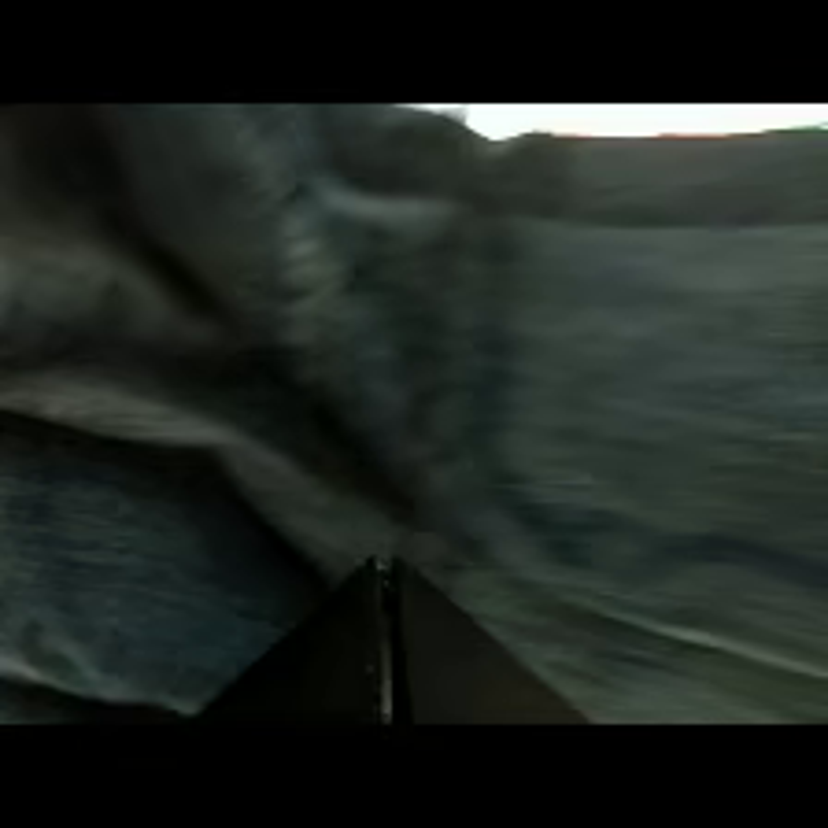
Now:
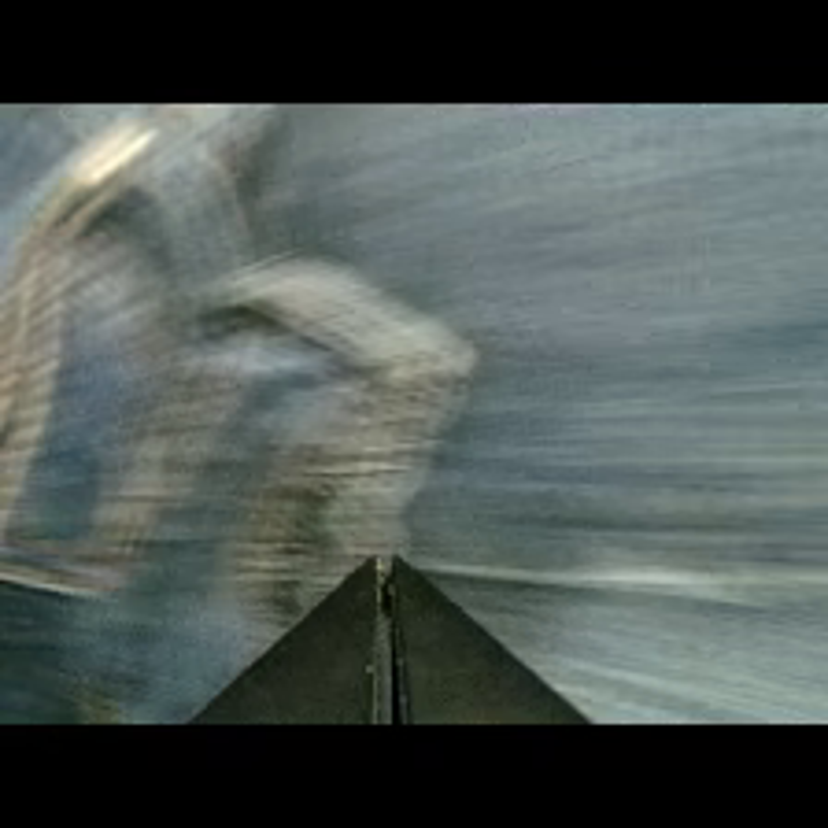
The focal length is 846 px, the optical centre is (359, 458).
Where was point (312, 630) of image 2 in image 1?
on the gripper
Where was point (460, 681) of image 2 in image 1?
on the gripper
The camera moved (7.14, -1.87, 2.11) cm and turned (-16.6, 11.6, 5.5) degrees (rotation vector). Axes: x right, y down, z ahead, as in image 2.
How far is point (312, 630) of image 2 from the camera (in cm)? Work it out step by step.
In image 1: it moves with the camera, so can't triangulate
Depth by eye ≈ 12.8 cm
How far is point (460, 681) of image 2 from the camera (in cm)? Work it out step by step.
In image 1: it moves with the camera, so can't triangulate
Depth by eye ≈ 11.2 cm
